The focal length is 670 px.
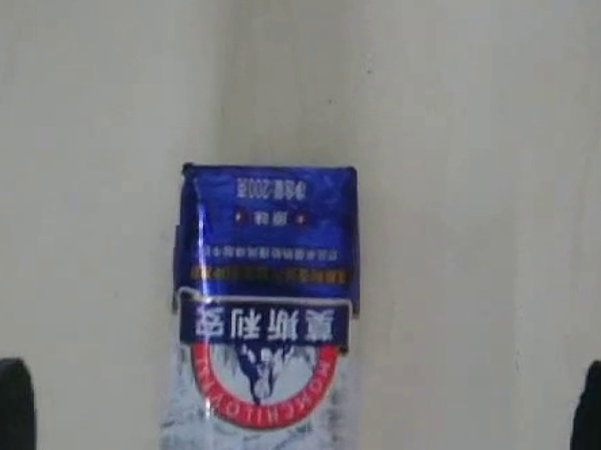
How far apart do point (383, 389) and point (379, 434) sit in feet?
0.044

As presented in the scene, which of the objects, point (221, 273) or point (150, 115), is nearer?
point (221, 273)

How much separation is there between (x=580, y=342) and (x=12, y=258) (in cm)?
17.9

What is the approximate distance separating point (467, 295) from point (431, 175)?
40 millimetres

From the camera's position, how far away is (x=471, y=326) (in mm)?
208

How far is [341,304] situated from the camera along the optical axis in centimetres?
16.6

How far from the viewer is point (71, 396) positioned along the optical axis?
0.208 metres

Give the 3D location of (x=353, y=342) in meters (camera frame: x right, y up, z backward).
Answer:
(0.014, -0.030, -0.169)

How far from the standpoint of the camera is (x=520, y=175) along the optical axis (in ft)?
0.694

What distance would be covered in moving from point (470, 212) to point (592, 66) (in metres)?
0.061

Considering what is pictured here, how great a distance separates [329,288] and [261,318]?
0.72 inches

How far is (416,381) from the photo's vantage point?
0.207 m

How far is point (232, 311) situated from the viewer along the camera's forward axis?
16.3 centimetres

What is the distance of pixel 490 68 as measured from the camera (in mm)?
214

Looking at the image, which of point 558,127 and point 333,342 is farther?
point 558,127

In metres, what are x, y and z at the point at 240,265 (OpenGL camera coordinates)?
(-0.015, -0.010, -0.164)

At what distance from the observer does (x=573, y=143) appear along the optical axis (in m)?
0.212

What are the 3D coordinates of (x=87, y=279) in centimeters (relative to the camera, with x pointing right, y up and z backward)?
(-6.7, -1.7, -21.2)

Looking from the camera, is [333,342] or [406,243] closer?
[333,342]

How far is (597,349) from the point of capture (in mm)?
206

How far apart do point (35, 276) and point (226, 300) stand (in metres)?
0.081
